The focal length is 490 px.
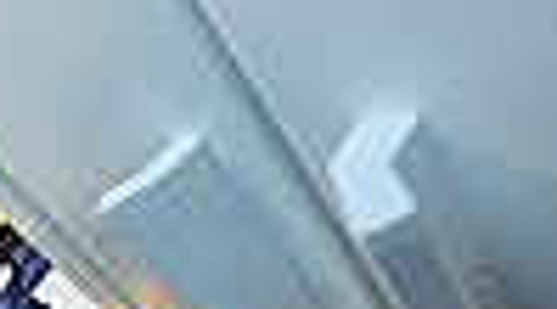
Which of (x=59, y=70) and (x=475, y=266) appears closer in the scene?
(x=475, y=266)

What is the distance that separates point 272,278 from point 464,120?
8.5cm

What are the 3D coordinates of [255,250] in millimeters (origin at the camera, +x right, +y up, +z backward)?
(-6, -28, -143)

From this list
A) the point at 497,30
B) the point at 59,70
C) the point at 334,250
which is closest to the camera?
the point at 497,30

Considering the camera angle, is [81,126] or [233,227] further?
[81,126]

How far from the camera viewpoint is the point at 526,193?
0.274 ft

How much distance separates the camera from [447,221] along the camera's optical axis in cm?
9.1

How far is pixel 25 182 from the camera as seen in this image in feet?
1.040

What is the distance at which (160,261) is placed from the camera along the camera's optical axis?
0.445 feet

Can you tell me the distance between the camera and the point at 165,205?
0.431 feet

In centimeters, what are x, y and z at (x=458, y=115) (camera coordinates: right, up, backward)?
(3.0, 0.7, -8.1)

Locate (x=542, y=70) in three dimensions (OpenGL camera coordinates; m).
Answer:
(0.037, 0.012, -0.068)

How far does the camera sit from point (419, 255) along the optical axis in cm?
7.5

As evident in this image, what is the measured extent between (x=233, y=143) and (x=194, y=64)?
0.023m

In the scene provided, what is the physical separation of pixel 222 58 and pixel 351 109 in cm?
3.3

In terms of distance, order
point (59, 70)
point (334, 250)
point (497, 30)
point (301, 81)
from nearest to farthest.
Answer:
point (497, 30)
point (301, 81)
point (334, 250)
point (59, 70)

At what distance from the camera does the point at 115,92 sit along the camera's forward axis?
0.149 metres

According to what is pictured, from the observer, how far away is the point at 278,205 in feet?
0.432

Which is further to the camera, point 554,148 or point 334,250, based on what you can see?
point 334,250

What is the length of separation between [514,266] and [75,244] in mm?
328

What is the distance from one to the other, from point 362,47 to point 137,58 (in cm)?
6.8

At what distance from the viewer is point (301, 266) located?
0.482 ft
